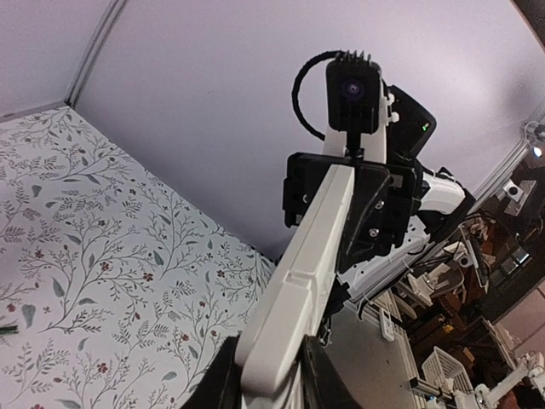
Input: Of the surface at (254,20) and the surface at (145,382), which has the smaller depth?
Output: The surface at (145,382)
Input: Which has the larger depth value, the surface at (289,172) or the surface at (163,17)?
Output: The surface at (163,17)
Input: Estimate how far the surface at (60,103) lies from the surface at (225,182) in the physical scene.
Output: 488 mm
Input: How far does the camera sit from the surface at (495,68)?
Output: 522 mm
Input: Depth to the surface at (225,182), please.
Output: 708 mm
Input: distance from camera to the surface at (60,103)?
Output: 584 mm
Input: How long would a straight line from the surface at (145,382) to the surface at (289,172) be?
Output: 319 mm
